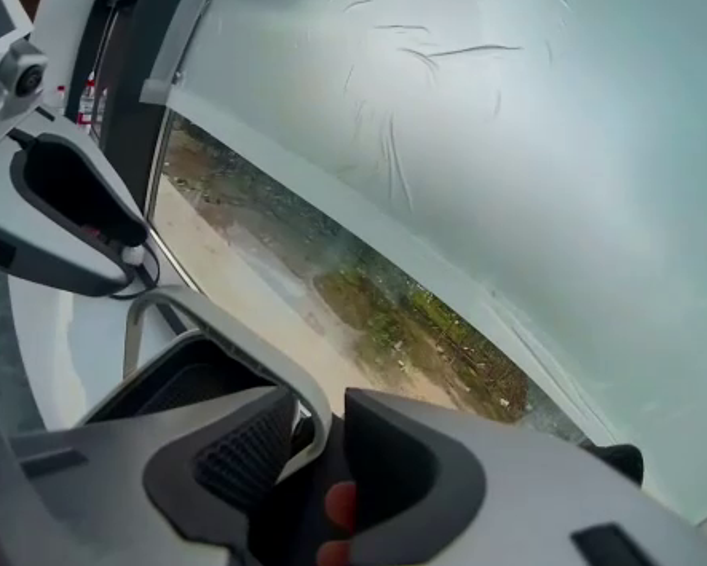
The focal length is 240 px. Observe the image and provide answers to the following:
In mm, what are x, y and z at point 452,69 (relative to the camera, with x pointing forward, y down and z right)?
(182, -205, 103)

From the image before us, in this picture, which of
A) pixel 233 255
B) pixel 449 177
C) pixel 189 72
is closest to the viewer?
pixel 449 177

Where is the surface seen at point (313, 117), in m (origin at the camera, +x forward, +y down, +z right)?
(0.252, -0.200, -0.044)

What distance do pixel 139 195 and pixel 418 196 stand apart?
65.4 centimetres

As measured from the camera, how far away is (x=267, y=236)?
0.58 meters

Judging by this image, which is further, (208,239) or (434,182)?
(208,239)

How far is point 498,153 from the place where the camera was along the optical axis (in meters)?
0.20

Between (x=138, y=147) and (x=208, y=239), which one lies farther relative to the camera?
(x=208, y=239)

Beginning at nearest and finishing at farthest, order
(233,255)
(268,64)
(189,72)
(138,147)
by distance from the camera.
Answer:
(268,64), (189,72), (138,147), (233,255)

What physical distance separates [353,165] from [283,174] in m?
0.10

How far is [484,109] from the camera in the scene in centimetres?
18.6

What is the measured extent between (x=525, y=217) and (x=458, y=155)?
0.09 metres

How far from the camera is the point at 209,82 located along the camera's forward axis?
296 mm

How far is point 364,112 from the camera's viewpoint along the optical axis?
22.9 cm

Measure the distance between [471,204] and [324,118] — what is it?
190mm

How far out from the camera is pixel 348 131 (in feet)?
0.80

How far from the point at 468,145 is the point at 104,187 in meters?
0.29

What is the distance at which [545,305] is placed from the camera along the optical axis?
0.712 ft

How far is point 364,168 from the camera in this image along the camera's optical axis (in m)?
0.25

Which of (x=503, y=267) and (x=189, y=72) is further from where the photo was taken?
(x=189, y=72)

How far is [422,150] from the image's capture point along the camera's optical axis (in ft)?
0.73

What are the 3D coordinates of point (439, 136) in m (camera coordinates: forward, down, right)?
(0.211, -0.142, 0.087)
